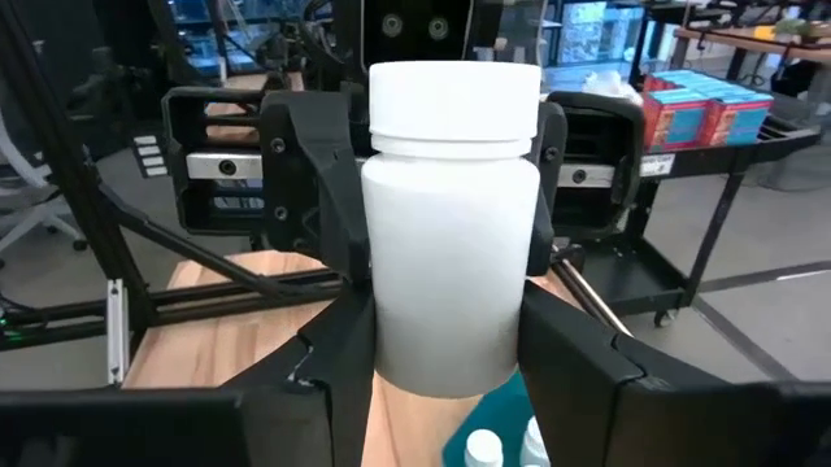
Figure out the length of the bottle at x=448, y=180. In inches, please. Number only.
2.8
gripper aperture needed for the bottle at x=448, y=180? In inches, please. Number only.
1.3
How far does the camera sit from the bottle at x=448, y=180? In inches, please. Number only.
3.1
